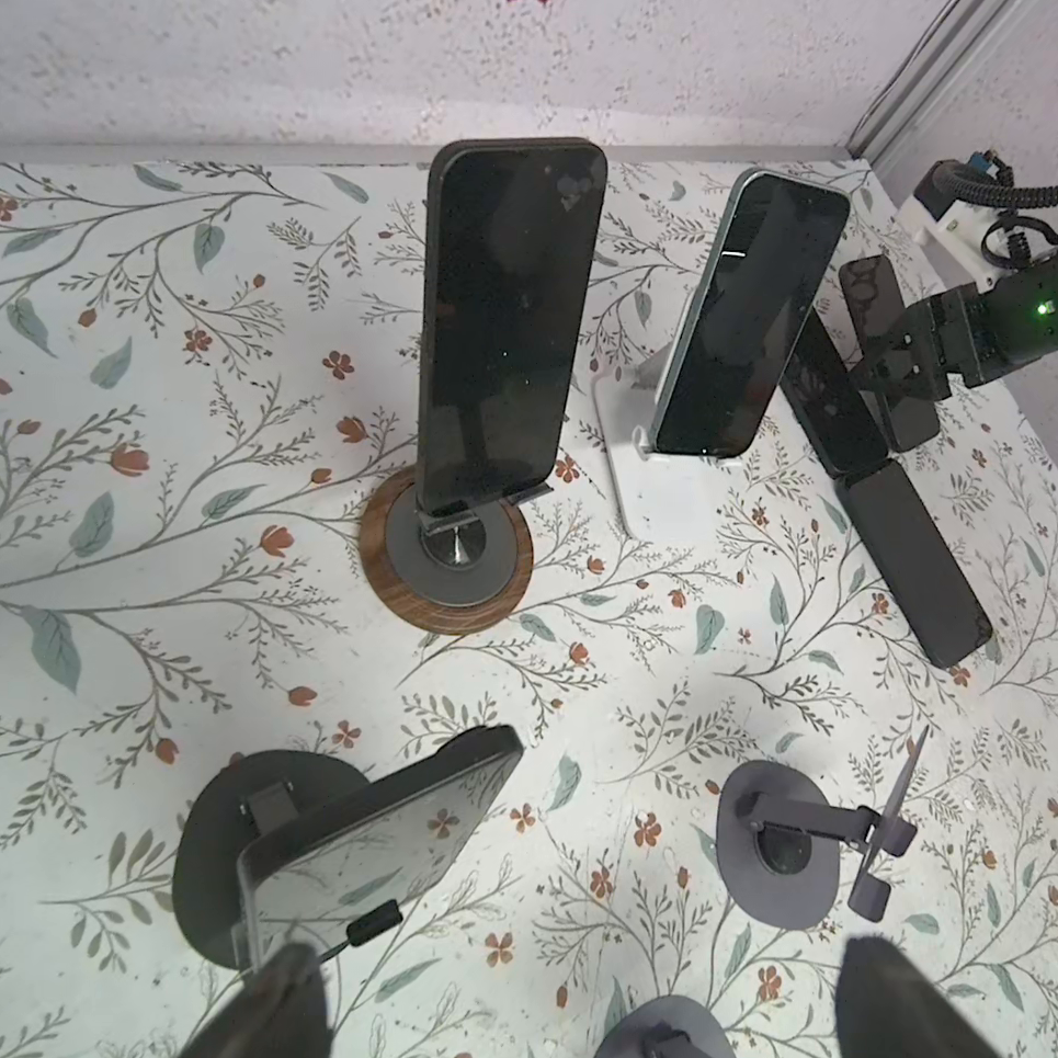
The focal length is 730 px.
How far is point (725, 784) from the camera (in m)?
0.415
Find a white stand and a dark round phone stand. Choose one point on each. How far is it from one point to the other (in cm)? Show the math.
White stand: at (668, 488), depth ≈ 47.2 cm
Dark round phone stand: at (448, 579), depth ≈ 38.3 cm
Difference in the image plane ≈ 13.3 cm
Depth difference = 47.2 - 38.3 = 8.9 cm
Total distance = √(difference in the image plane² + depth difference²) = √(13.3² + 8.9²) = 16.0 cm
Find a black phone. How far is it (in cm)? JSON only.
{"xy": [879, 497], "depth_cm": 55.2}
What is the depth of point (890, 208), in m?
0.743
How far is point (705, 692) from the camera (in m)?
0.433
